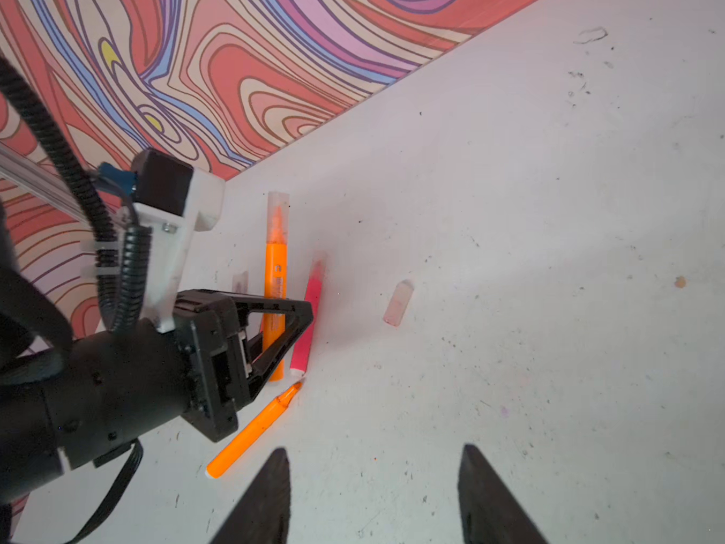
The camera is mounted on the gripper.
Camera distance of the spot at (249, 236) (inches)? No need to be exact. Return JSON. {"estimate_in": 21}
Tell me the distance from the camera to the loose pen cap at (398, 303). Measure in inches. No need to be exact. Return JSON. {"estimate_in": 13}
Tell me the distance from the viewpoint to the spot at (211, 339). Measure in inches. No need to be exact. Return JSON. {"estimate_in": 8}
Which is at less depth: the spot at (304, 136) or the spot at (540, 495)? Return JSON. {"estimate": "spot at (540, 495)"}
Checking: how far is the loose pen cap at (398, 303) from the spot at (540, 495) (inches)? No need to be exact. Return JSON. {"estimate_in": 7}
